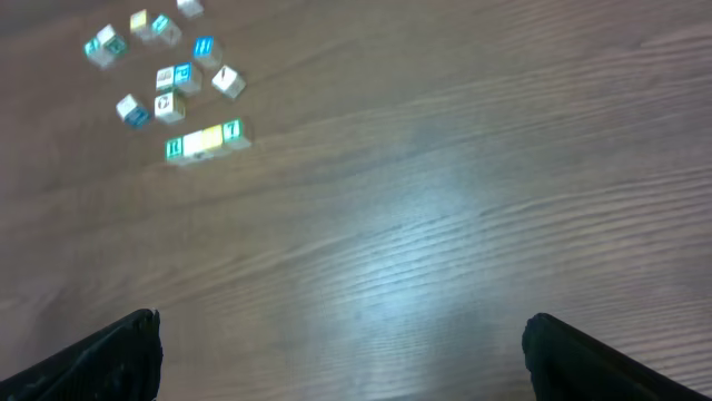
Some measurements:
**Question:** Which one is more distant from the lens: the surface at <165, 364> or the surface at <563, 338>? Reply in plain English.
**Answer:** I think the surface at <165, 364>.

**Question:** Which object has the greater depth, the surface at <69, 313> or the surface at <670, 236>? Reply in plain English.
**Answer:** That's the surface at <69, 313>.

**Question:** I'd like the distance from the camera to the surface at <347, 159>. (in centimeters) Reply in plain English.
**Answer:** Maybe 47.0 centimetres.

**Question:** Estimate the distance that separates the surface at <347, 159> and the surface at <670, 236>. (in centimeters) Reply in plain English.
**Answer:** Close to 35.7 centimetres.

